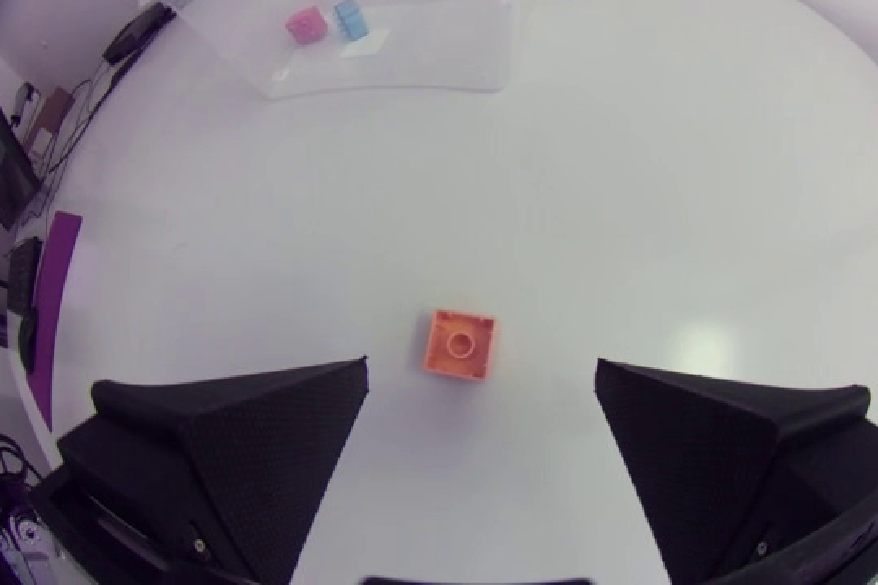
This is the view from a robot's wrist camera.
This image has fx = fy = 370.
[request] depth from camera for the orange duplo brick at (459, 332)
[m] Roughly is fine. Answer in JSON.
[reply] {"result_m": 0.18}
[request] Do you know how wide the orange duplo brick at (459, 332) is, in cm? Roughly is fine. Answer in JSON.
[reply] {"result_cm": 3}
